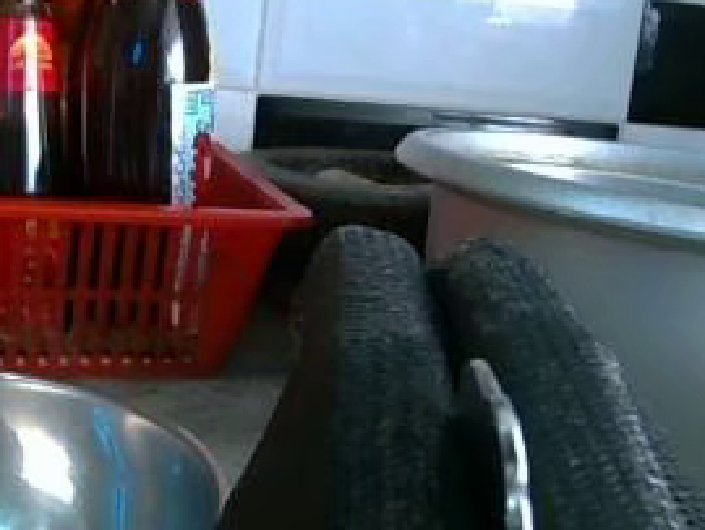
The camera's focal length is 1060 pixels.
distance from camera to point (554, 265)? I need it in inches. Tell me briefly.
15.0 in, roughly.

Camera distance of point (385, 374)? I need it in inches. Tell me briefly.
Maybe 2.8 in.

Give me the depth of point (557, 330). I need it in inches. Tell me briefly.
Estimated at 3.1 in.

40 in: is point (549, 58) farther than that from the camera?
no

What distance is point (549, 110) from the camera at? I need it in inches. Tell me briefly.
Looks like 30.9 in.

